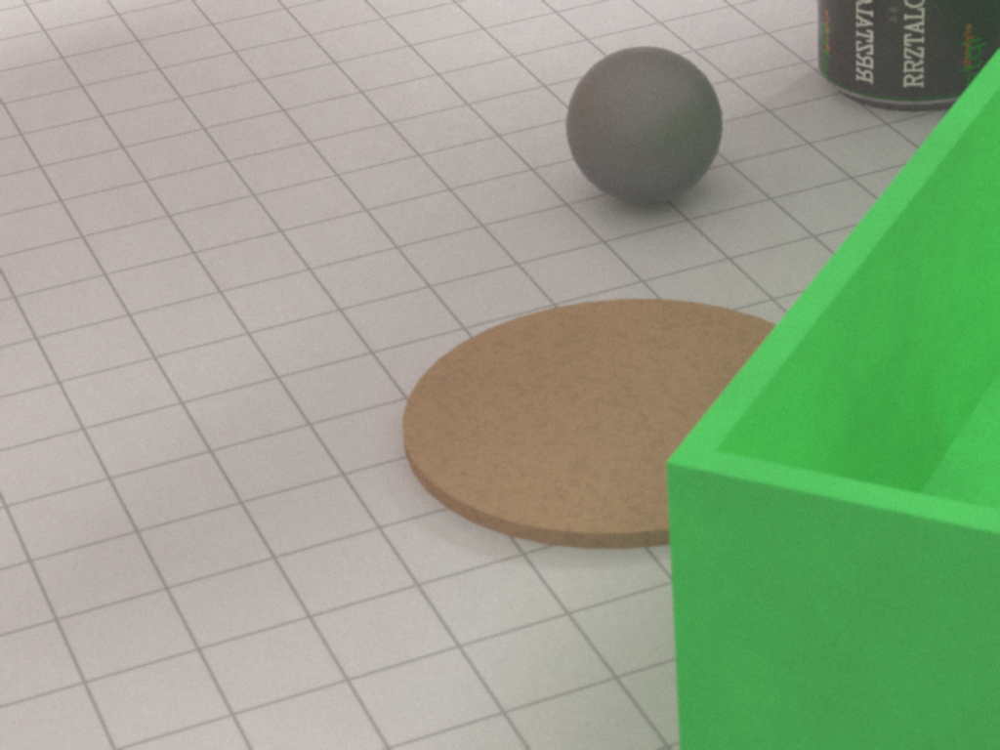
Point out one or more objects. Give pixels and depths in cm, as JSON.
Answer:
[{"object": "coaster", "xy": [573, 417], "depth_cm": 57.8}]

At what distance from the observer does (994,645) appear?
1.366 ft

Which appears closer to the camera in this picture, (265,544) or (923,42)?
(265,544)

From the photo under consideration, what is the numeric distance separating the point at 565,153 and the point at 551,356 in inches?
4.47

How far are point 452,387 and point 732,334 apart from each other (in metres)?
0.067

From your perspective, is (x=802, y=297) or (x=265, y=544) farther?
(x=265, y=544)

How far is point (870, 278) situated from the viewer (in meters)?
0.489

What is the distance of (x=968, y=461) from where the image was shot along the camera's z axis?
0.553m

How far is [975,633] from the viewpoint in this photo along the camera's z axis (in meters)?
0.417

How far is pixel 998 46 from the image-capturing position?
2.304 feet

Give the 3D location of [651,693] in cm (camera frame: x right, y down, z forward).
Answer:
(2.9, 6.1, 49.8)

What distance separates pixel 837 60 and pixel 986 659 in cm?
31.8

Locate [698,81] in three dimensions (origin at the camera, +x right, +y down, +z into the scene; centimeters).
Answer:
(5.0, -7.3, 65.4)

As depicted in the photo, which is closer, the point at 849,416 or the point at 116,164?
the point at 849,416

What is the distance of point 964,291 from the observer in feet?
1.794

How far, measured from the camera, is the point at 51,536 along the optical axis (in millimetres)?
560

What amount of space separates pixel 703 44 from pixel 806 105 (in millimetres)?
52

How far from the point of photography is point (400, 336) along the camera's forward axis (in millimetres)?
622
